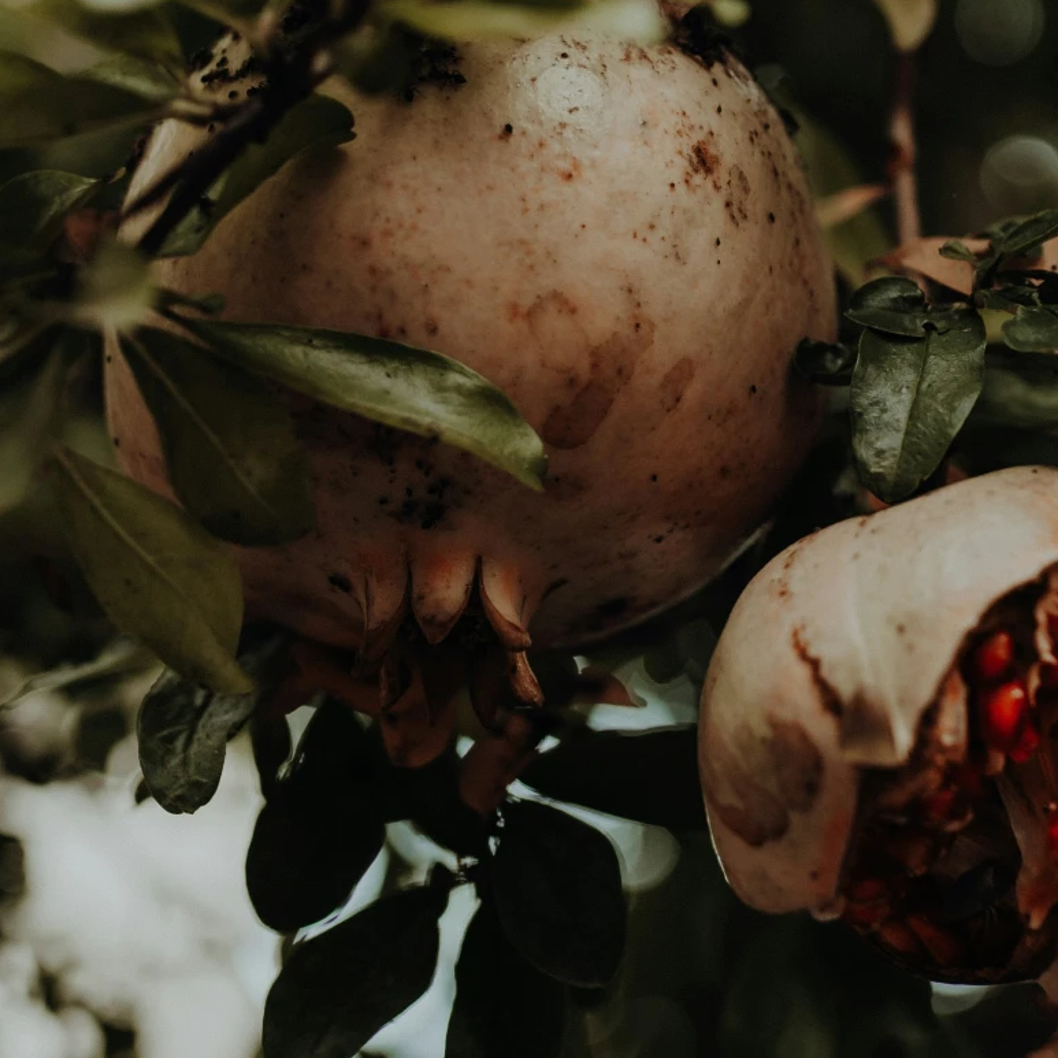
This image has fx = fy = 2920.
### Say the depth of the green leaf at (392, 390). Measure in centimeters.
32.4 cm.

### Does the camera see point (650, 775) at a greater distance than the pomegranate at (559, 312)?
Yes.

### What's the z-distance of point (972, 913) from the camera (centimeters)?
36.4 cm.

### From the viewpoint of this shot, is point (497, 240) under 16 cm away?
No.

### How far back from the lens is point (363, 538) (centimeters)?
36.3 cm.

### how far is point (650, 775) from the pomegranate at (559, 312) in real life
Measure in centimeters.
10.5 cm.

